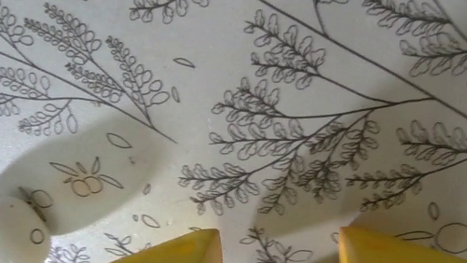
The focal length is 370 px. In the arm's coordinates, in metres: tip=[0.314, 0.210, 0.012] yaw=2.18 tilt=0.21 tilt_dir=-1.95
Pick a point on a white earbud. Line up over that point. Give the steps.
White earbud: at (6, 234)
Going straight down, the gripper lands at: (279, 242)
Error right in the image ≈ -0.067 m
Error up in the image ≈ 0.005 m
Image right, in the arm's axes = (cos(yaw), sin(yaw)) = (cos(2.18), sin(2.18)) = (-0.572, 0.820)
Image up, in the arm's axes = (-sin(yaw), cos(yaw)) = (-0.820, -0.572)
Move = error right · image right + error up · image up = -0.067 · (-0.572, 0.820) + 0.005 · (-0.820, -0.572) = (0.034, -0.058) m
New position = tip + move = (0.314, 0.210) + (0.034, -0.058) = (0.348, 0.152) m
Length of the move = √(0.034² + (-0.058)²) = 0.067 m
Lined up before the move (within 0.02 m)? 0.067 ≥ 0.02, so no
